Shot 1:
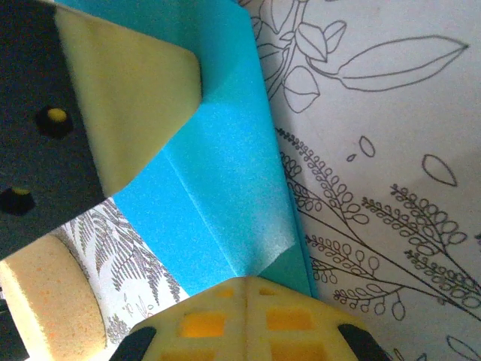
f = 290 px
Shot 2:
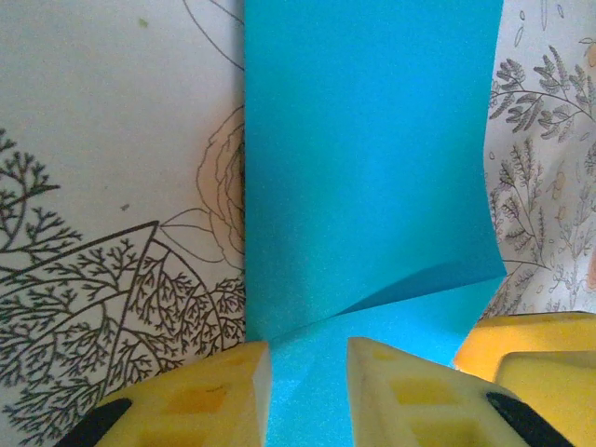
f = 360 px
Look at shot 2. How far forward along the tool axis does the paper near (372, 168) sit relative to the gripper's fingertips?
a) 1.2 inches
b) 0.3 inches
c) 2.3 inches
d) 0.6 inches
a) 1.2 inches

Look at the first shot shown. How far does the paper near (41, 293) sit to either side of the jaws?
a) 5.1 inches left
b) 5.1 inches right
a) 5.1 inches left

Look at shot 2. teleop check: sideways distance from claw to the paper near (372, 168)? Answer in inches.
0.7 inches right

